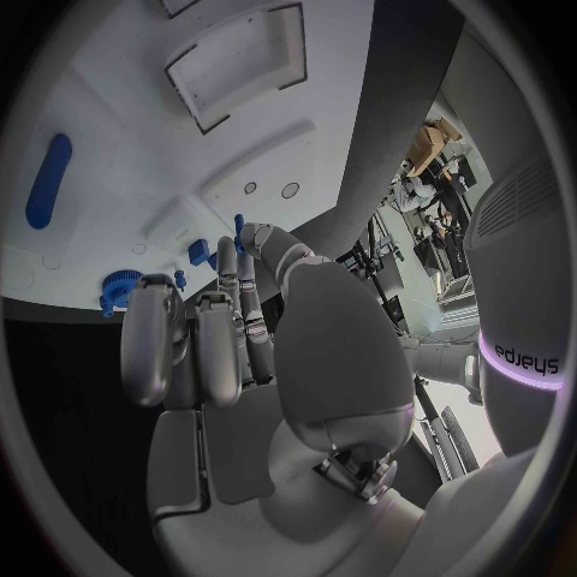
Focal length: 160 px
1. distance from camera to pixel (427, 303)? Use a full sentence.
The depth of pixel (427, 303) is 267.0 cm.
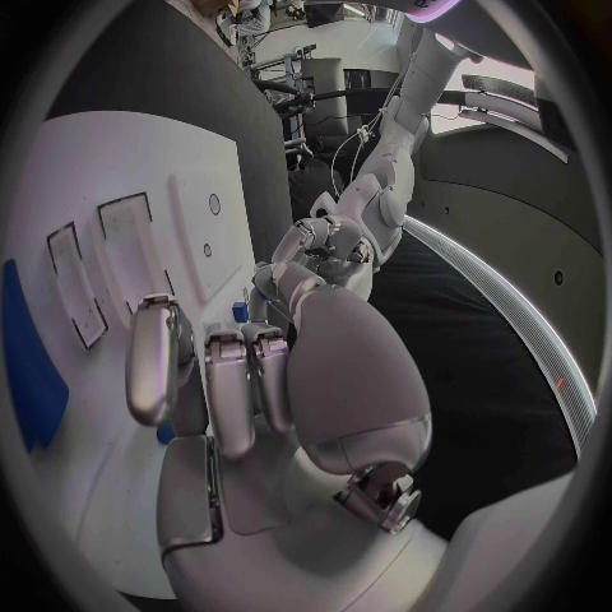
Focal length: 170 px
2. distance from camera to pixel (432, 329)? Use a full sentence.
The depth of pixel (432, 329) is 92.6 cm.
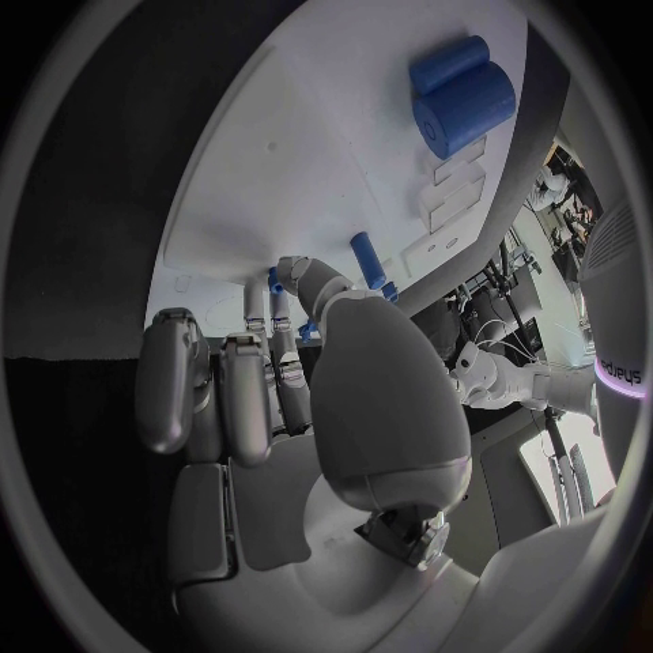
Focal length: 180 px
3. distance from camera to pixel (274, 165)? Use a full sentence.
The depth of pixel (274, 165) is 7.1 cm.
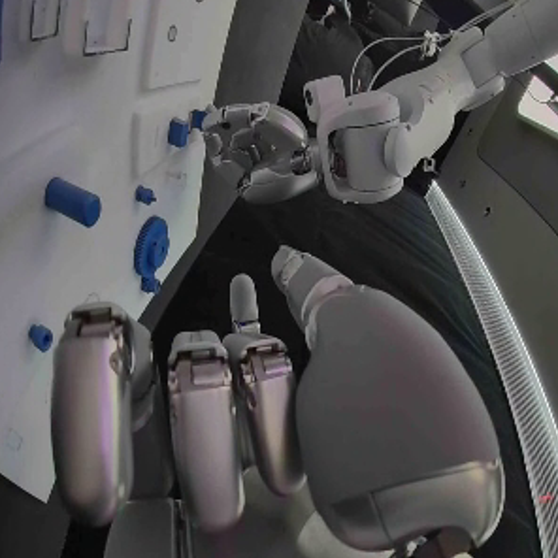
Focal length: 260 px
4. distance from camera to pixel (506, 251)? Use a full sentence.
The depth of pixel (506, 251) is 126.0 cm.
